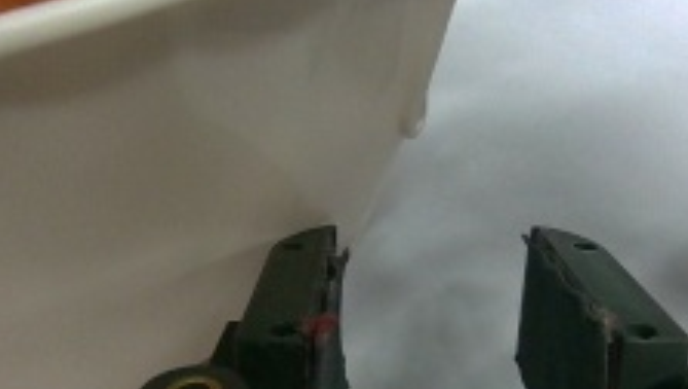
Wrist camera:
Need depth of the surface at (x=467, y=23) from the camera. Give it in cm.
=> about 20.5 centimetres
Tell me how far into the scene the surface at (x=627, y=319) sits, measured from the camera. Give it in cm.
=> about 7.4 centimetres
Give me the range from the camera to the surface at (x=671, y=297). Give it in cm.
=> about 15.2 centimetres
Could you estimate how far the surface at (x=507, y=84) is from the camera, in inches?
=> about 7.5 inches
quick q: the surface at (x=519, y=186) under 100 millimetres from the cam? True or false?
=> false
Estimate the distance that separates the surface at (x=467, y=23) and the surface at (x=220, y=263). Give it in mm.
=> about 127 millimetres
